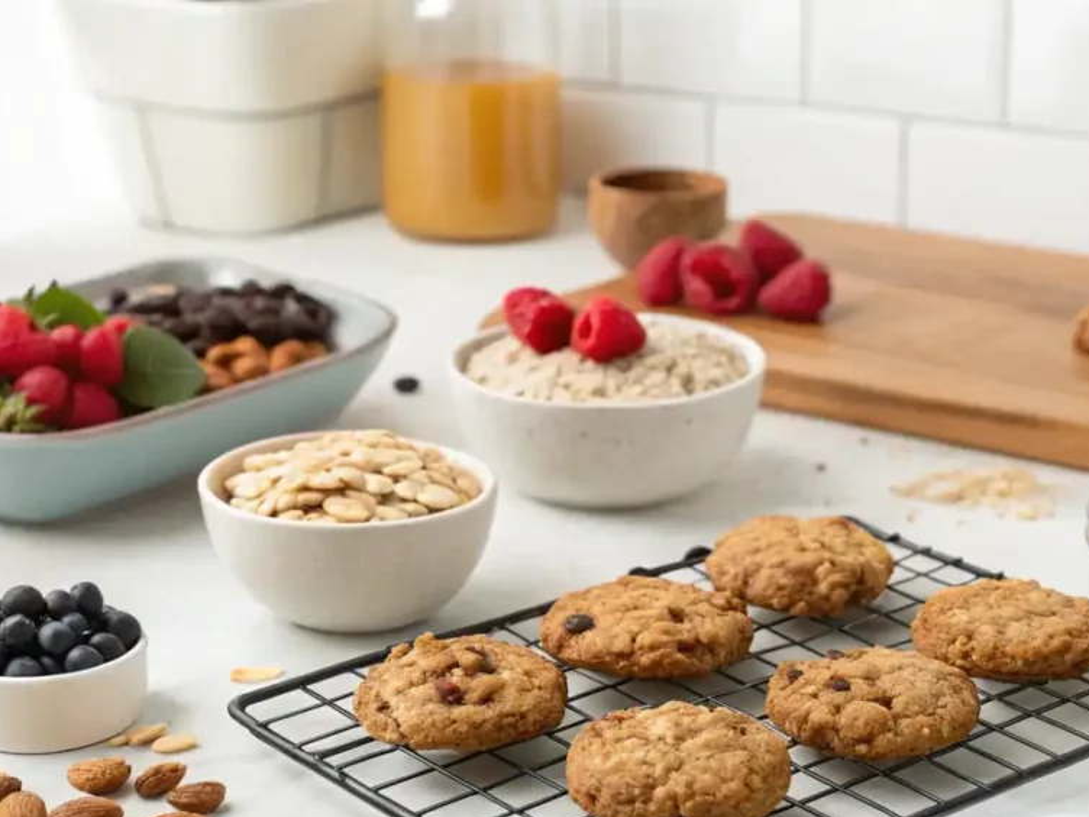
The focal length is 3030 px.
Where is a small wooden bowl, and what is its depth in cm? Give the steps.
Position in the image: (653, 207)
Endpoints: (590, 219), (726, 197)
Size in pixels = √((726 − 590)² + (219 − 197)²) = 138 px
Real size ≈ 6.3 cm
Depth = focal length × real size / size in pixels = 3030 × 6.3 / 138 = 138.3 cm
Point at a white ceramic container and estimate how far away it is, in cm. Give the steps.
Position in the image: (610, 435)
Endpoints: (464, 441), (749, 426)
Size in pixels = √((749 − 464)² + (441 − 426)²) = 285 px
Real size ≈ 10.2 cm
Depth = focal length × real size / size in pixels = 3030 × 10.2 / 285 = 108.4 cm
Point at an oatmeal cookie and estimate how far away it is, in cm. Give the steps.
Position in the image: (678, 768)
Endpoints: (565, 768), (791, 771)
Size in pixels = √((791 − 565)² + (771 − 768)²) = 226 px
Real size ≈ 6.2 cm
Depth = focal length × real size / size in pixels = 3030 × 6.2 / 226 = 83.1 cm
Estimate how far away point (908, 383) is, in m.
1.19
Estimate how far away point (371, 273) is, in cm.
144.1
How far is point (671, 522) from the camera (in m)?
1.09
